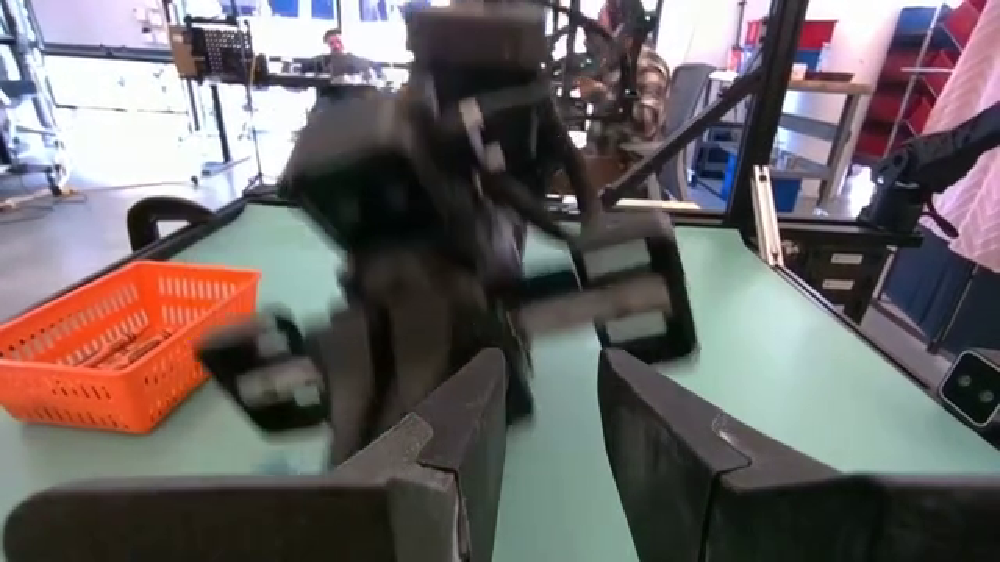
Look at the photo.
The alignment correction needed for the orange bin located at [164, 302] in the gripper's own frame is 31 centimeters left and 11 centimeters down.
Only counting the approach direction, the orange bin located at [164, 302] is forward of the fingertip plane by 31 centimeters.
